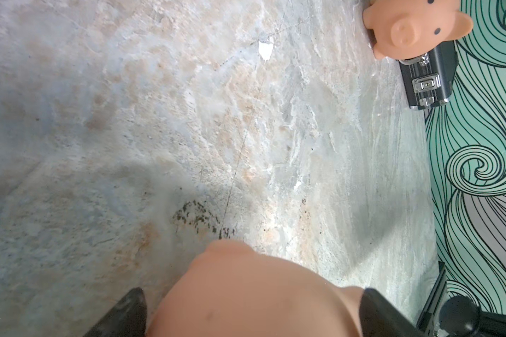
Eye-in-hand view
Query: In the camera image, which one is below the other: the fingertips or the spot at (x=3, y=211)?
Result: The fingertips appear below the spot at (x=3, y=211) in the camera image.
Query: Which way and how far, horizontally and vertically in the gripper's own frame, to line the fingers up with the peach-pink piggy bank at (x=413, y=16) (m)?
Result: The in-plane displacement from the gripper axis to the peach-pink piggy bank at (x=413, y=16) amounts to 0.208 m to the right and 0.108 m up.
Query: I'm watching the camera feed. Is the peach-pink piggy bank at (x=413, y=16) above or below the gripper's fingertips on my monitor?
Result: In the photo, the peach-pink piggy bank at (x=413, y=16) is above the gripper's fingertips.
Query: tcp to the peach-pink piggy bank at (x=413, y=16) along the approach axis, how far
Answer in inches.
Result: The peach-pink piggy bank at (x=413, y=16) is 11.2 in ahead.
